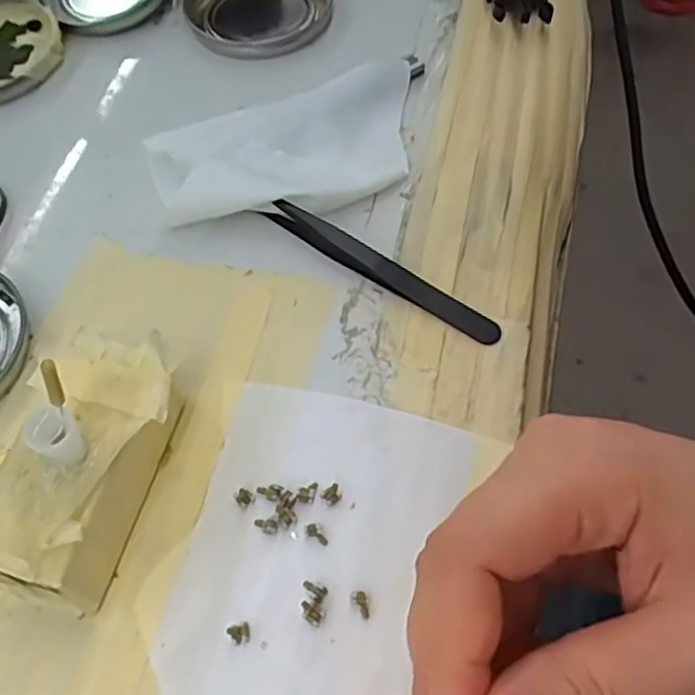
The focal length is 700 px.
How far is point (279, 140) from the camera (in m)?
0.31
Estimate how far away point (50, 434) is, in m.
0.20
